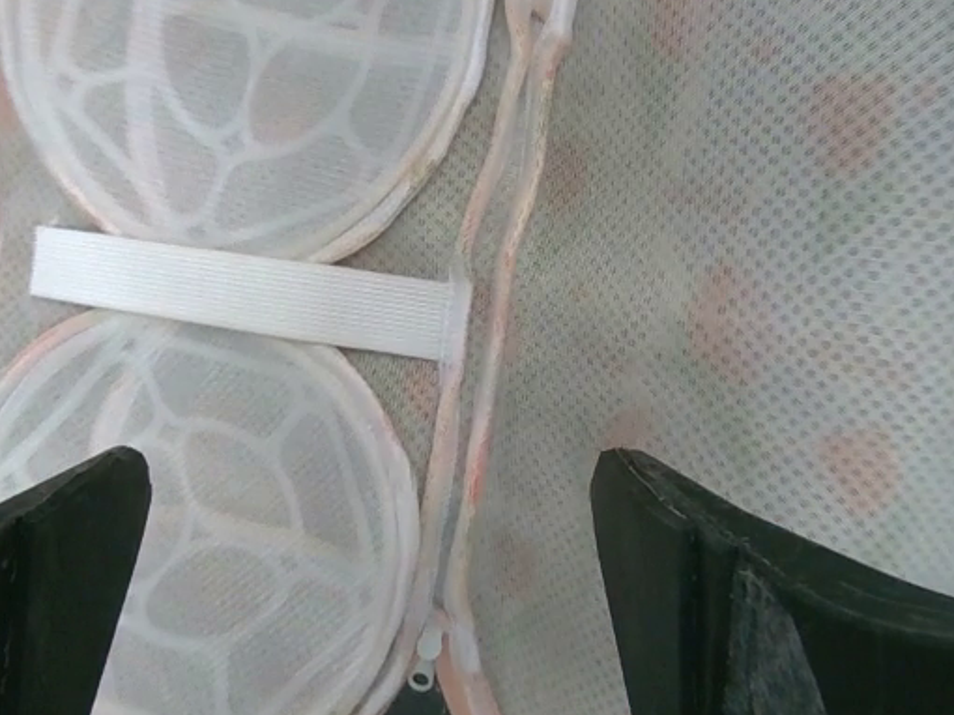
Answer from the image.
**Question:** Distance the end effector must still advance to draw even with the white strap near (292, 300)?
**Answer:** Roughly 86 millimetres

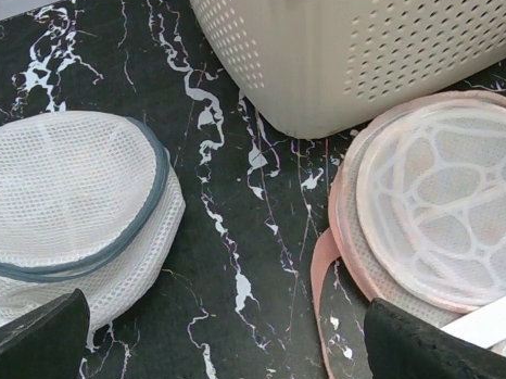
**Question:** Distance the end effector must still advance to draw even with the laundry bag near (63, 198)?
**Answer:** Roughly 174 millimetres

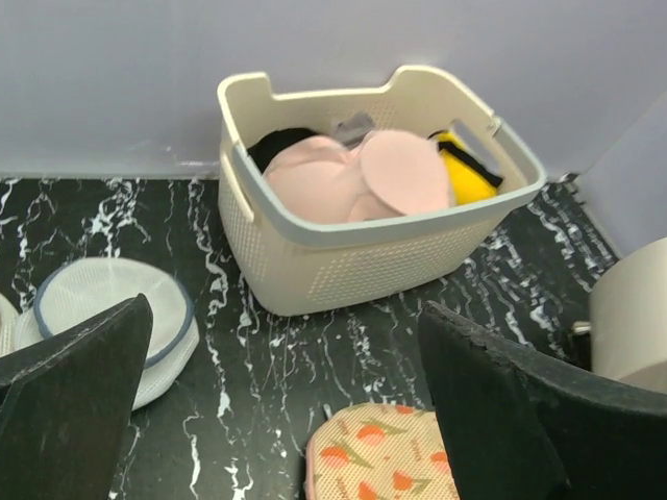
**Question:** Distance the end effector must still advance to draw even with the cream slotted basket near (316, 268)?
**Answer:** Roughly 220 millimetres

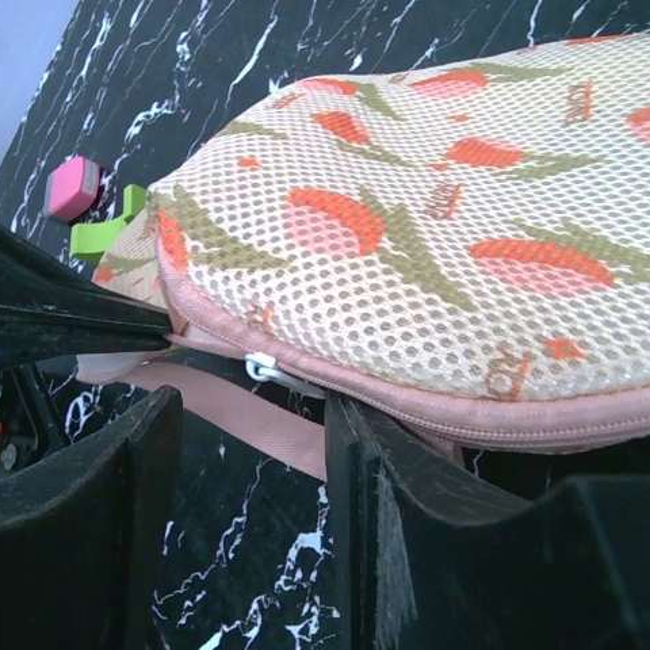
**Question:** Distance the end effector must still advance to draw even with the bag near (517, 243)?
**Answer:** Roughly 20 millimetres

